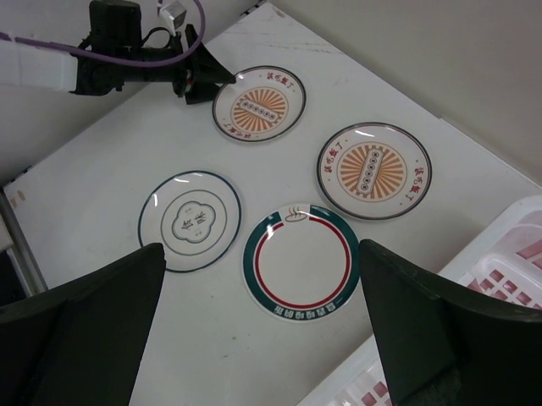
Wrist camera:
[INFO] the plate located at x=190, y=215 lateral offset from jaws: left by 0.132m
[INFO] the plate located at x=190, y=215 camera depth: 0.569m
